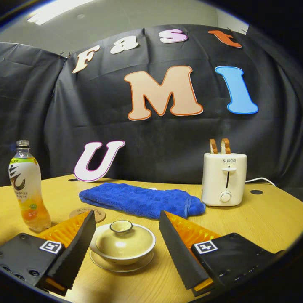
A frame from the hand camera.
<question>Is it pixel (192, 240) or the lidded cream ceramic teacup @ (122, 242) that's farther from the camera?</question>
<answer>the lidded cream ceramic teacup @ (122, 242)</answer>
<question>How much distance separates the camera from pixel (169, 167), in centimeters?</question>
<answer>68.2 centimeters</answer>
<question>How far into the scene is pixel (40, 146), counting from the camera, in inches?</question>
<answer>31.0 inches</answer>
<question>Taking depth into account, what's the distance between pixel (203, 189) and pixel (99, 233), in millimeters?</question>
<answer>349 millimeters</answer>
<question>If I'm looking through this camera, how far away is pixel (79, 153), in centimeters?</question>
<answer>87.8 centimeters</answer>
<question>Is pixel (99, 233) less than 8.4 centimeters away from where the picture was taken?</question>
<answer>no</answer>
